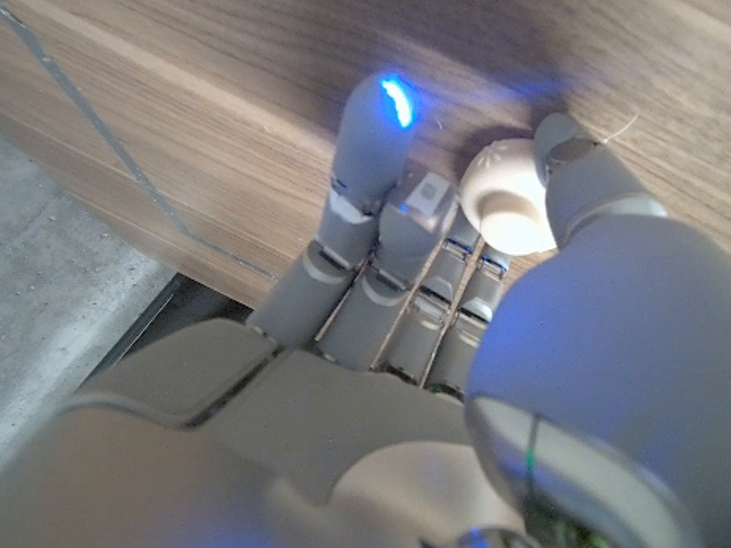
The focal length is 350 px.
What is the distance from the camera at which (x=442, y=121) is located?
0.112 metres

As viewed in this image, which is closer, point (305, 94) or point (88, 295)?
point (305, 94)

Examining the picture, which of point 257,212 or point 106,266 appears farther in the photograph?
point 106,266

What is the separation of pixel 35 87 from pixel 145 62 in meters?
0.120

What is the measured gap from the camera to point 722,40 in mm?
63

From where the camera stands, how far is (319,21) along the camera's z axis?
10.9 centimetres

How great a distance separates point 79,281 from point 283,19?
68.5 cm

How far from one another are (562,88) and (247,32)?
0.334 ft

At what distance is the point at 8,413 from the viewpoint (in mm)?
633

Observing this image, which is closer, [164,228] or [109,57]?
[109,57]

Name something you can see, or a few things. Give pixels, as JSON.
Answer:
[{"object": "cream ring", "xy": [511, 193]}]

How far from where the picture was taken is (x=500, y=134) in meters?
0.104

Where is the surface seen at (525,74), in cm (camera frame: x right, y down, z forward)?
(4.2, -4.8, 8.8)

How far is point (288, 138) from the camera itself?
15.8 cm

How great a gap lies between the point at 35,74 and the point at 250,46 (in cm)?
17.1

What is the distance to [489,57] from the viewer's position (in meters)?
0.090

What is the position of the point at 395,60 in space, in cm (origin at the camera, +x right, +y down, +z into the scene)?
(1.0, -5.8, 10.5)

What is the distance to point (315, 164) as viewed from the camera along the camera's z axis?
16.2cm
